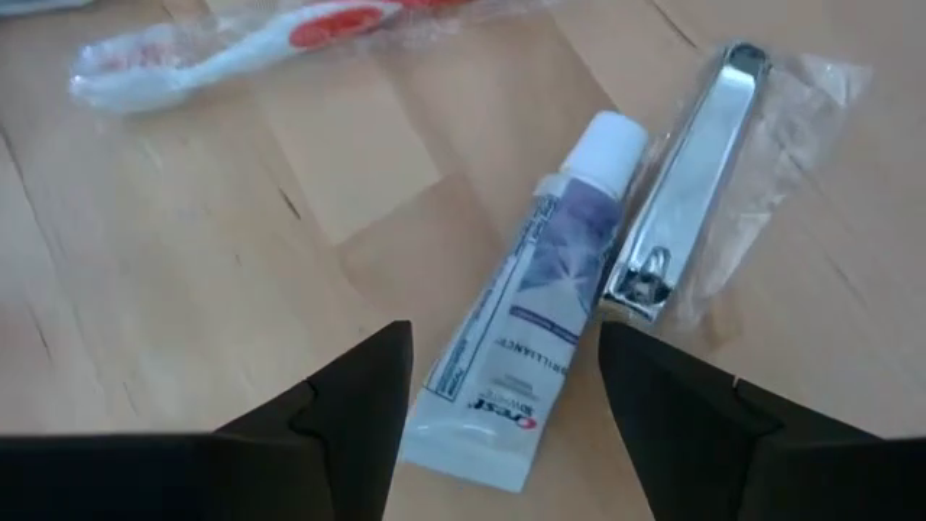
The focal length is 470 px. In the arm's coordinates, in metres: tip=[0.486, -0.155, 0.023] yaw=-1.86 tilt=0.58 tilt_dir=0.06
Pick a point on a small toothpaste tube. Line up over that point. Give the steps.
Small toothpaste tube: at (524, 345)
Spot straight below the gripper: (512, 347)
Gap right in the picture ≈ 0.003 m
Gap up in the picture ≈ 0.001 m
Picture right, in the arm's axes = (cos(yaw), sin(yaw)) = (cos(-1.86), sin(-1.86)) = (-0.285, -0.958)
Picture up, in the arm's axes = (-sin(yaw), cos(yaw)) = (0.958, -0.285)
Move = gap right × picture right + gap up × picture up = 0.003 × (-0.285, -0.958) + 0.001 × (0.958, -0.285) = (0.000, -0.003) m
New position = tip + move = (0.486, -0.155) + (0.000, -0.003) = (0.486, -0.158) m
Distance to move = √(0.000² + (-0.003)²) = 0.003 m
Lined up to begin with (within 0.02 m)? 0.003 < 0.02, so yes
